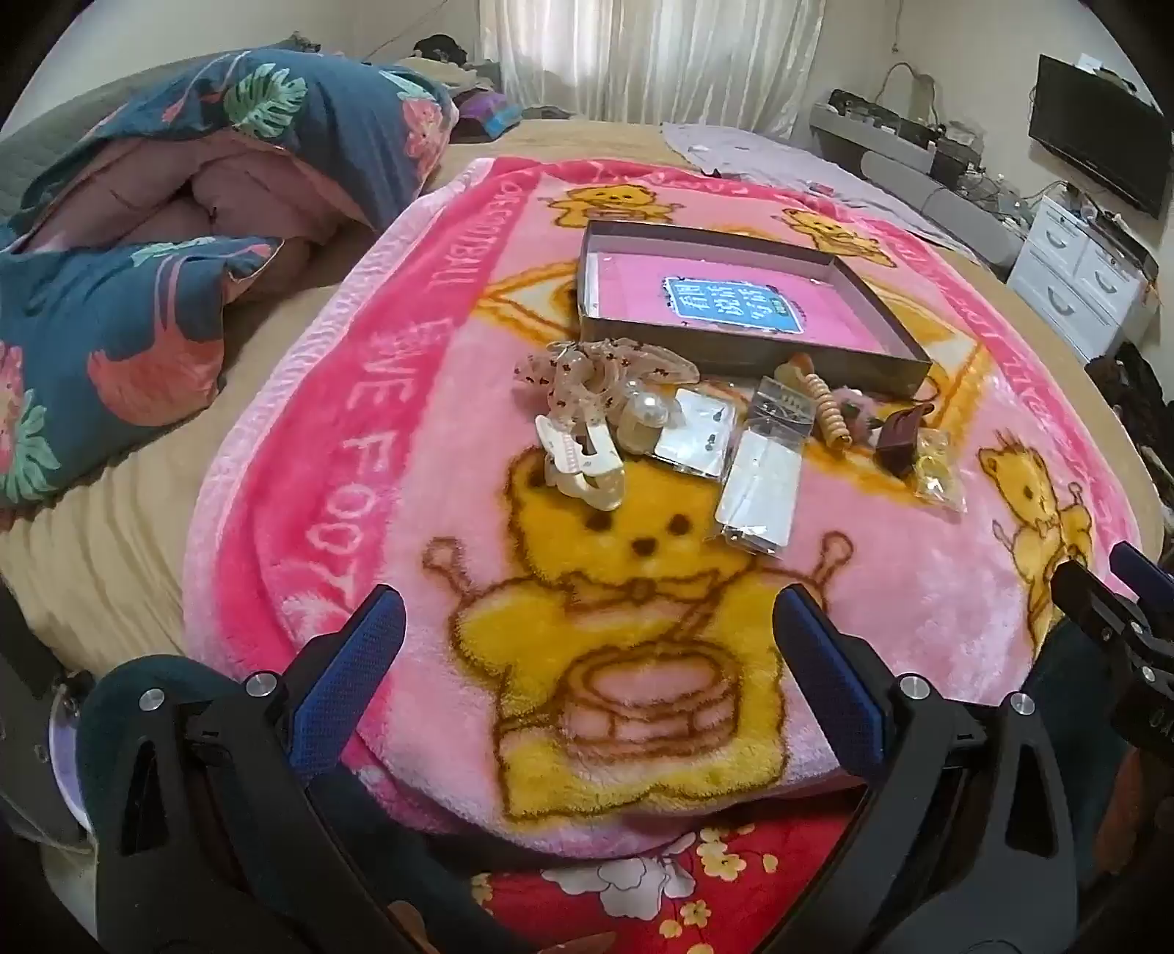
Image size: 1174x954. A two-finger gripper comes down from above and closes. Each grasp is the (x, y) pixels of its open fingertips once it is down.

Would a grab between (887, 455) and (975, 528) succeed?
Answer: No

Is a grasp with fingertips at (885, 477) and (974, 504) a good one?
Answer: Yes

